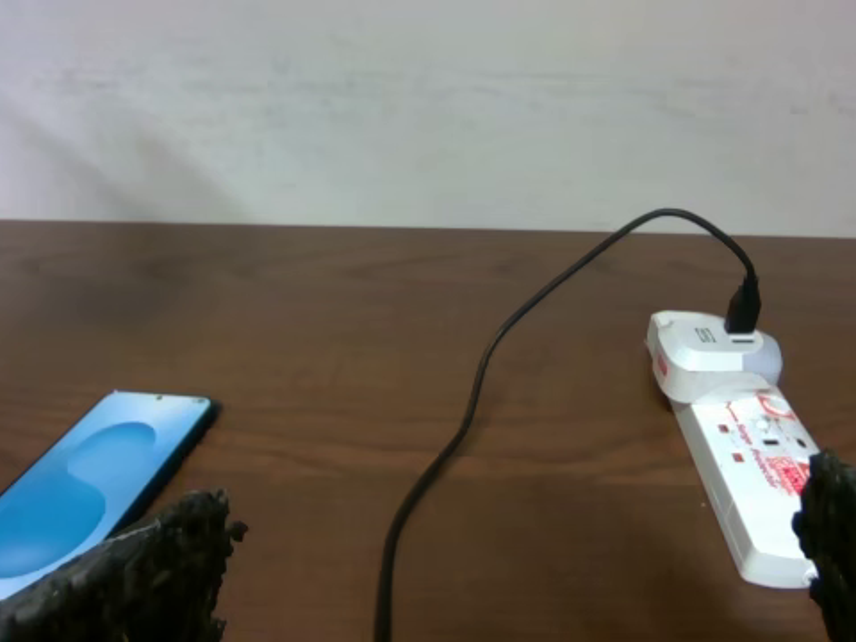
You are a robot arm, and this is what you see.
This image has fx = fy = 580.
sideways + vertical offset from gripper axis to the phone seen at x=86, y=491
21.0 cm to the left; 13.3 cm down.
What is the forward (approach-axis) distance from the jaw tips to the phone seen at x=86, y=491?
15.9 cm.
